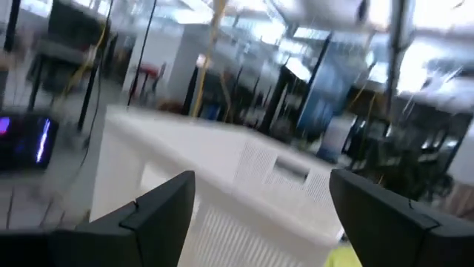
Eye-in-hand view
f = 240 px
### How far does the hand have to reach forward to get level with the white bin at 265,223?
[A] 16.6 cm [B] 8.5 cm [C] 4.3 cm [D] 2.2 cm
C

### For alignment with the white bin at 265,223, what lateral step should the arm take? Answer in cm.
Right 0.9 cm

### Operator here: in the gripper camera, should I jog up or down to aim at the white bin at 265,223?
[A] up [B] down
B

